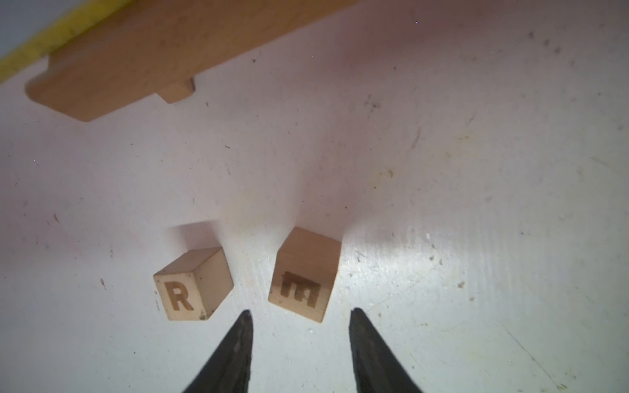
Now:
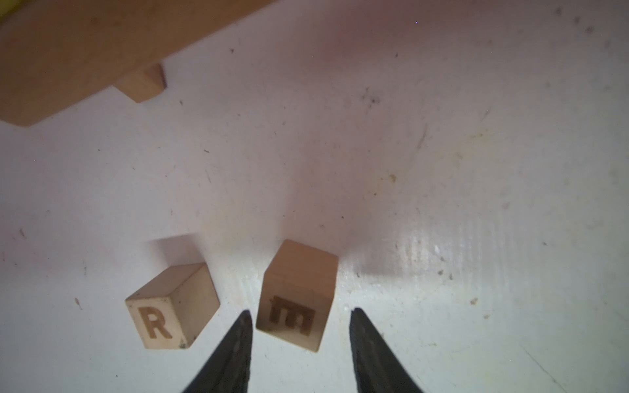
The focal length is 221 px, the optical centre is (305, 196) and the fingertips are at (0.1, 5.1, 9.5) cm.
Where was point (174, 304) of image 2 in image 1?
[196, 280]
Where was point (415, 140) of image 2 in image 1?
[410, 141]
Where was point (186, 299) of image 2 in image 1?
[206, 277]
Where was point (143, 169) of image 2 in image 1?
[170, 162]
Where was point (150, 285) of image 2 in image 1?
[174, 263]
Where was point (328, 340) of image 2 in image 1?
[331, 318]
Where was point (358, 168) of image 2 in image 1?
[361, 164]
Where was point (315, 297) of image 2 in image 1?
[320, 273]
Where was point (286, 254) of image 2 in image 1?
[295, 238]
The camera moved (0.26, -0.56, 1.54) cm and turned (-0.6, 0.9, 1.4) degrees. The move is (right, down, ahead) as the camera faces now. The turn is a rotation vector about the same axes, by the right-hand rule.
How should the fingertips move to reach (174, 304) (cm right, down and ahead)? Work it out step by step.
Match in image 1: (196, 280)
Lens distortion: small
With the camera's turn undone = (196, 280) rotated by (0.6, -0.9, -1.4) degrees = (194, 281)
Parallax in y = 281 - 304 = -23 px
Pixels from centre = 281 - 196 = 85 px
Depth = (focal length × move down - pixels from centre × move ahead) / parallax = (221 × (-0.56) - 85 × 1.54) / (-23) = (-123.76 - 130.9) / (-23) = -254.66 / (-23) = 11.1 cm
Right of the camera ≈ -6.6 cm
Down from the camera ≈ 5.1 cm
From the fingertips = (right, down, depth) - fingertips = (-6.6, 5.1, 11.1) - (0.1, 5.1, 9.5) = (-6.7, 0.0, 1.6) cm
Between the fingers? no
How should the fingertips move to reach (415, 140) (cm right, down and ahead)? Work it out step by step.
Match in image 1: (410, 141)
Lens distortion: small
With the camera's turn undone = (410, 141) rotated by (0.6, -0.9, -1.4) degrees = (405, 136)
Parallax in x = 405 - 415 = -10 px
Pixels from centre = 405 - 305 = 100 px
Depth = (focal length × move right - pixels from centre × move ahead) / parallax = (221 × 0.26 - 100 × 1.54) / (-10) = (57.46 - 154) / (-10) = -96.54 / (-10) = 9.7 cm
Right of the camera = (x - centre x) × depth / focal length = (415 - 305) × 9.7 / 221 = 4.8 cm
Down from the camera = (y - centre y) × depth / focal length = (140 - 196) × 9.7 / 221 = -2.5 cm
From the fingertips = (right, down, depth) - fingertips = (4.8, -2.5, 9.7) - (0.1, 5.1, 9.5) = (4.7, -7.6, 0.2) cm
Between the fingers? no
